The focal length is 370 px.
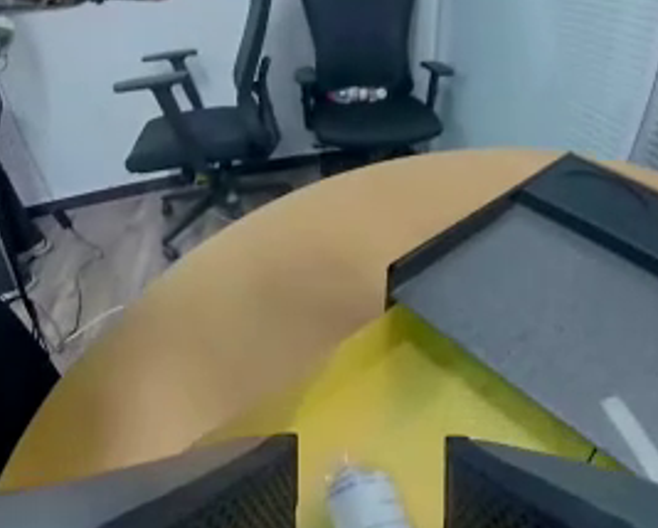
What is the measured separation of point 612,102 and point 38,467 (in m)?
1.153

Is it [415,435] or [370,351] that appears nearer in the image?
[415,435]

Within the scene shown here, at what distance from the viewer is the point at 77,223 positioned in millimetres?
1653

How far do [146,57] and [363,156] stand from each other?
103.9 cm

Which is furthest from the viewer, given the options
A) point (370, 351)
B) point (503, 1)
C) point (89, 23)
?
point (89, 23)

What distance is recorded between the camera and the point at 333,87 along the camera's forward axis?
1550mm

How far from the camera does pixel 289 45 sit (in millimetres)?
1521

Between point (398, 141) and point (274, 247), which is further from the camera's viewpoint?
point (398, 141)

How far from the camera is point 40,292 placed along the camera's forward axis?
133.9 centimetres

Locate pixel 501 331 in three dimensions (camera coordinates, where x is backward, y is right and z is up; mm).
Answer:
(-184, 91, -37)

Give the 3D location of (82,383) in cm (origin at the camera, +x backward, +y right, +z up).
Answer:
(-24.4, -18.2, -8.7)

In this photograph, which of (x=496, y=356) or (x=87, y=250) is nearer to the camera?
(x=496, y=356)

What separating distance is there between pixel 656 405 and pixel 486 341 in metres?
0.095

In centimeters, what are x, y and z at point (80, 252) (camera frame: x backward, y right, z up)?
(-150.4, -110.2, 4.5)

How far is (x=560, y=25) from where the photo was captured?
79.6 centimetres

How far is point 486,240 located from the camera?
23.9cm

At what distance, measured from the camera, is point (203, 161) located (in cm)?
124.7

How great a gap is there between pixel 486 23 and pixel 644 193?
3.931ft

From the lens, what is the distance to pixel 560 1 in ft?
2.501

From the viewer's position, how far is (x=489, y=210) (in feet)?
0.799

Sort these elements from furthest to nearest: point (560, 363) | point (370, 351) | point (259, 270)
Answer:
point (259, 270)
point (370, 351)
point (560, 363)

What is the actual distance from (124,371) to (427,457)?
21.5 centimetres

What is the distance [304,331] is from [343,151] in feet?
5.484
